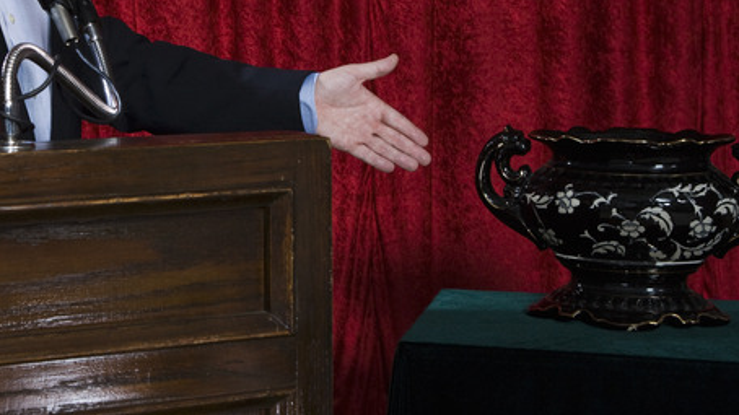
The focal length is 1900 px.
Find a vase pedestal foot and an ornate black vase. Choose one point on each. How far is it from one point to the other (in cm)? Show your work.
Vase pedestal foot: at (629, 306), depth: about 232.7 cm
Ornate black vase: at (634, 215), depth: about 228.6 cm
Difference in the image plane: about 11.2 cm
Depth difference = 232.7 - 228.6 = 4.1 cm
Distance = sqrt(difference in the image plane^2 + depth difference^2) = sqrt(11.2^2 + 4.1^2) = 11.9 cm
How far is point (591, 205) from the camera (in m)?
2.301
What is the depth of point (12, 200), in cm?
178.2
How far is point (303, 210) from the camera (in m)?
1.884
